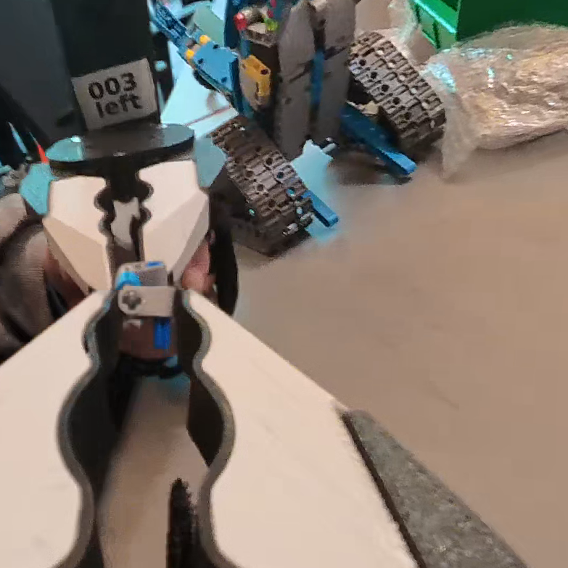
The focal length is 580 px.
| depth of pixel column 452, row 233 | 38 centimetres |
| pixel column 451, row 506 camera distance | 8 centimetres |
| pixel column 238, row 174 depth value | 40 centimetres |
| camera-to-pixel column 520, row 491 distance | 23 centimetres |
